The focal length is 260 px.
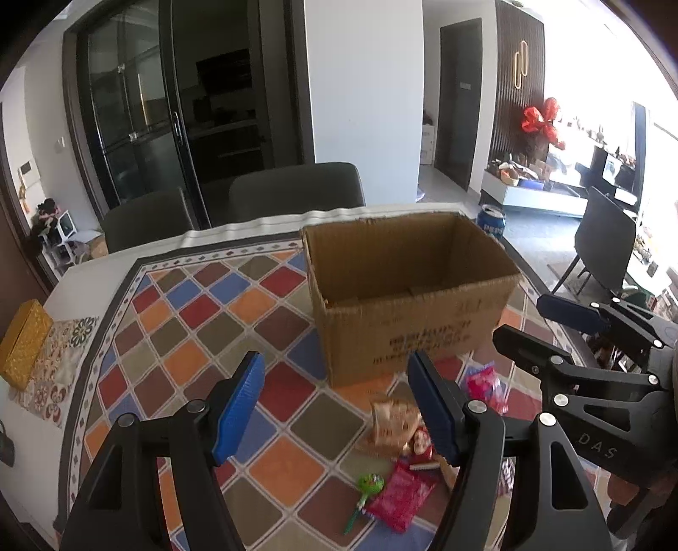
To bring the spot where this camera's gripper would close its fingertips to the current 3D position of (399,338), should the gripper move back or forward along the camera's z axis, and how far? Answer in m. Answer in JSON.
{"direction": "forward", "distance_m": 0.128}

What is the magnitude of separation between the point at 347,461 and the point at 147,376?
33.0 centimetres

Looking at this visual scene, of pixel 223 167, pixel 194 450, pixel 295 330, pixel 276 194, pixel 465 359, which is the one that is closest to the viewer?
pixel 194 450

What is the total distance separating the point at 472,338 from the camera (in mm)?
303

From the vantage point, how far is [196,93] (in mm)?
2249

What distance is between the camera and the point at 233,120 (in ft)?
8.500

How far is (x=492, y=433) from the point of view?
5.7 cm

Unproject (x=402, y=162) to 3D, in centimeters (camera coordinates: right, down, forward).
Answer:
(37.7, -71.4, 132.0)

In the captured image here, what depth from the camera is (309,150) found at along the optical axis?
1220 mm

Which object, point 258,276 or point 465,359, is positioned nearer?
point 465,359

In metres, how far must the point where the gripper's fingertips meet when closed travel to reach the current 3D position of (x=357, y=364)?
0.156

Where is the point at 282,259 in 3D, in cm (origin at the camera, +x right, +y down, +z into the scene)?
(-11.0, -5.9, 52.4)

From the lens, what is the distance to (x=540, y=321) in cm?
36.5

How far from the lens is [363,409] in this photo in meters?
0.295

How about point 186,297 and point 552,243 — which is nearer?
point 186,297

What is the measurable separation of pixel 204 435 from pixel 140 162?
5.982ft

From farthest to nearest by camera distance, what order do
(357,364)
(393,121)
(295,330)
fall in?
(393,121) > (295,330) > (357,364)

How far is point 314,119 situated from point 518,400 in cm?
135.1

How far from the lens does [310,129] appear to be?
1138 millimetres

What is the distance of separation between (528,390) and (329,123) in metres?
1.336

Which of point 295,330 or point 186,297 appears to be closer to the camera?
point 295,330

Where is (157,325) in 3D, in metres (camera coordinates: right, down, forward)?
(-0.334, 0.070, 0.402)

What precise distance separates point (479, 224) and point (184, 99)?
365.9 centimetres

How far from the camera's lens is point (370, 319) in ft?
0.737

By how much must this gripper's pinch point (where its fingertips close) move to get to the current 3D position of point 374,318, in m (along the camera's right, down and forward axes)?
(0.034, -0.008, 0.094)

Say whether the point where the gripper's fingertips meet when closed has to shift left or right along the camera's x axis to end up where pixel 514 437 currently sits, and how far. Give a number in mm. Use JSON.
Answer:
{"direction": "right", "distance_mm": 58}

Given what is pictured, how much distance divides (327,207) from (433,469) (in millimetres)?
644
